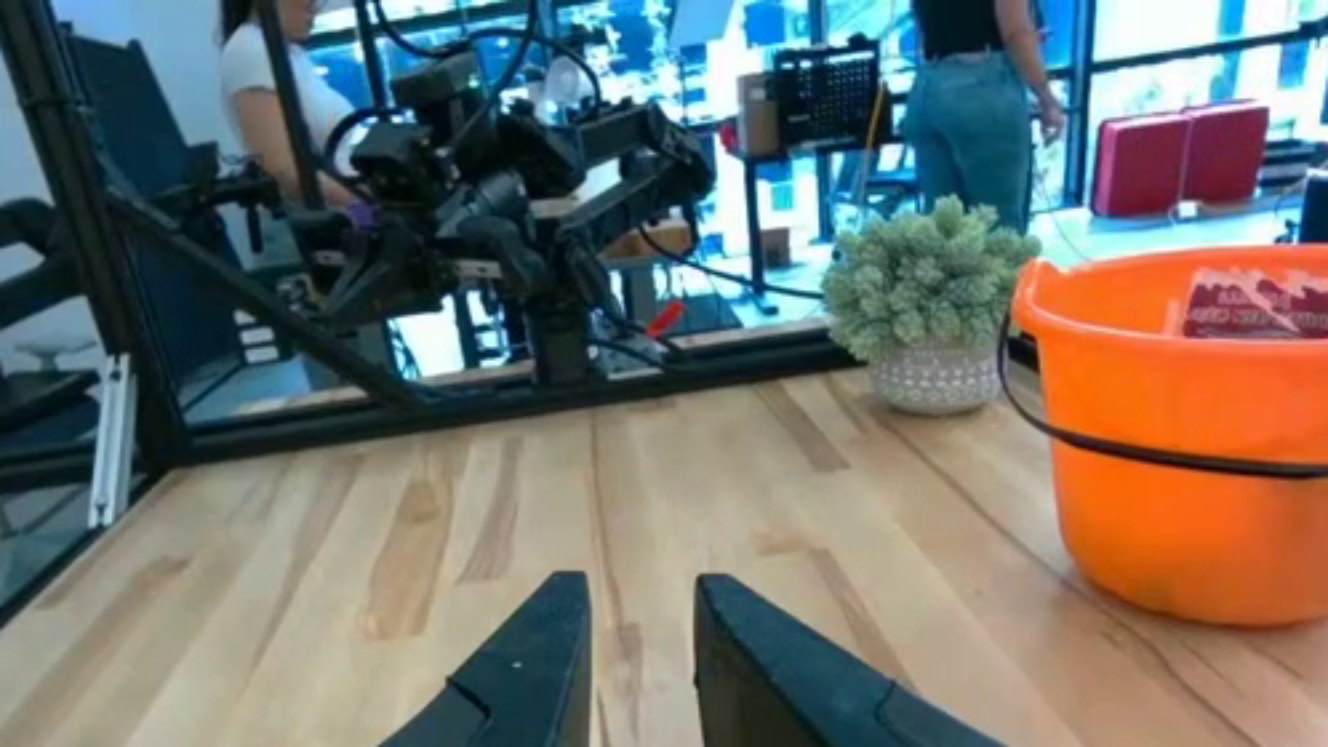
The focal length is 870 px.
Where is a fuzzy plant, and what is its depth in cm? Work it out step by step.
Location: (918, 289)
Edge pixels: (923, 215), (943, 344)
Size in pixels = √((943 - 923)² + (344 - 215)²) = 131 px
Actual size ≈ 8.8 cm
Depth = focal length · actual size / size in pixels = 870 · 8.8 / 131 = 58.4 cm
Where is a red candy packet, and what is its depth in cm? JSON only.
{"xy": [1244, 305], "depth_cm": 40.6}
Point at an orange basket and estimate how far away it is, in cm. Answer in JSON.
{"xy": [1244, 452], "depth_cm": 30.6}
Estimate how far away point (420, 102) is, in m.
0.596
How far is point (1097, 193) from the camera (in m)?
4.839
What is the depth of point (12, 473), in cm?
78.2
